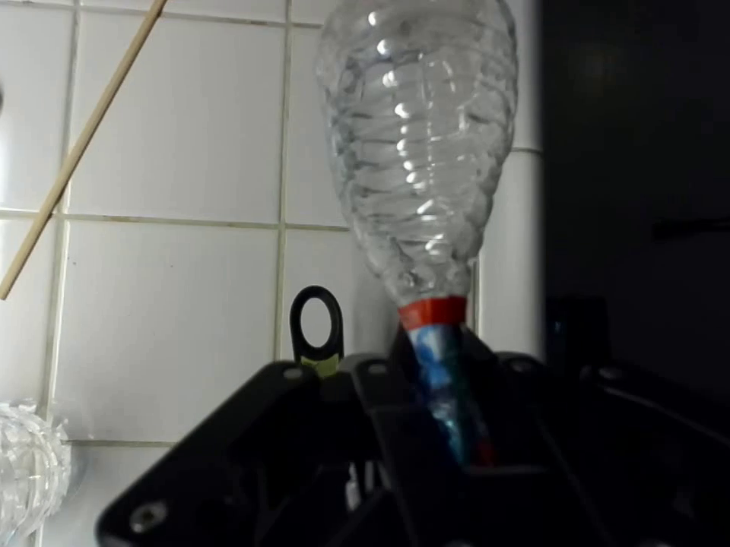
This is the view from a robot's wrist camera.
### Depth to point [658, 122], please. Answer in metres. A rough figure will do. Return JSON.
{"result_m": 1.3}

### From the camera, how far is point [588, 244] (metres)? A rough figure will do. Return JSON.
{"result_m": 1.3}

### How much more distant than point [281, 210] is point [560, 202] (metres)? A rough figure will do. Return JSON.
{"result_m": 1.0}

